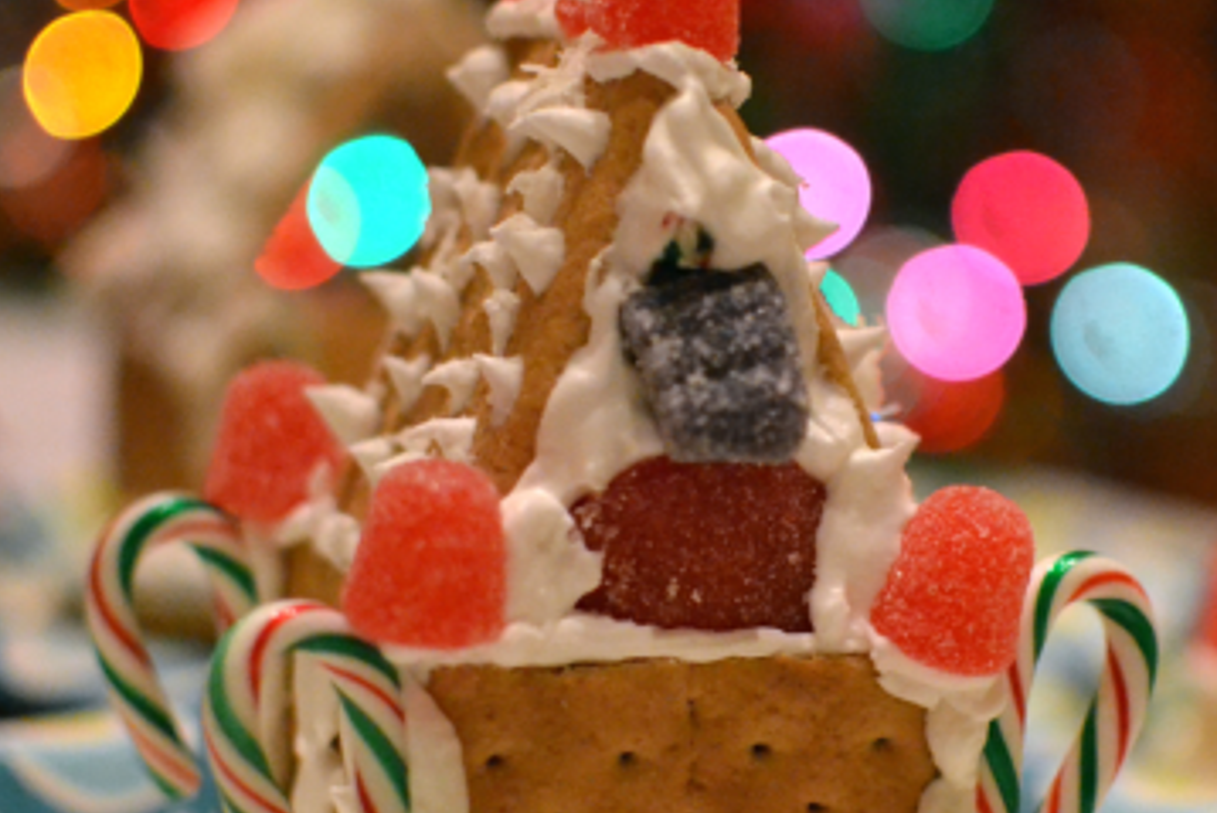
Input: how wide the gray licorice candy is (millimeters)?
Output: 18 mm
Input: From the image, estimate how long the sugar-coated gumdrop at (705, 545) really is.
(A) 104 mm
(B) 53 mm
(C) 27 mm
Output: C
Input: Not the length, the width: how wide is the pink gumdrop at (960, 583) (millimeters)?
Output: 16 mm
